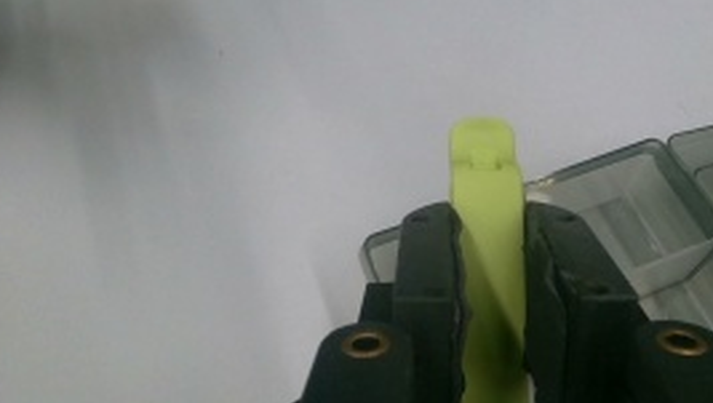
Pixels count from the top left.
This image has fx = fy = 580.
(1) For this image, determine the depth of the surface at column 401, row 1. Use m. A rough figure will do. Just the number.
Solution: 0.33
(2) From the surface at column 388, row 62, how far is the surface at column 463, row 182 in m? A rough figure will do. Just the number.
Solution: 0.23
(3) Find the real distance, not the image one, between the surface at column 4, row 150 and the surface at column 401, row 1. Use m. A rough figure will do. Just the number.
Solution: 0.22
(4) please estimate depth for the surface at column 4, row 150
Use m. A rough figure will do. Just the number.
Solution: 0.31
(5) What's the distance from my viewpoint to the surface at column 578, row 252 in m? A rough figure will do. Just the number.
Solution: 0.08
